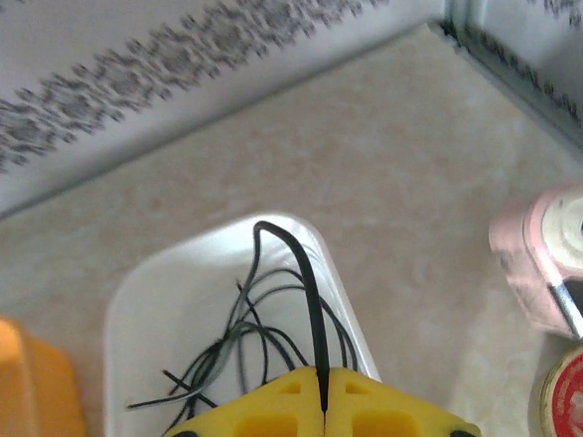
[request] If the orange bin at (43, 427) were pushed to the left in the image, would it end up nearer the photo's centre?
[reply] no
[request] Suppose the image were accidentally flipped left-to-right. On which side of centre would the white tray at (169, 310) then be, left or right?
[reply] right
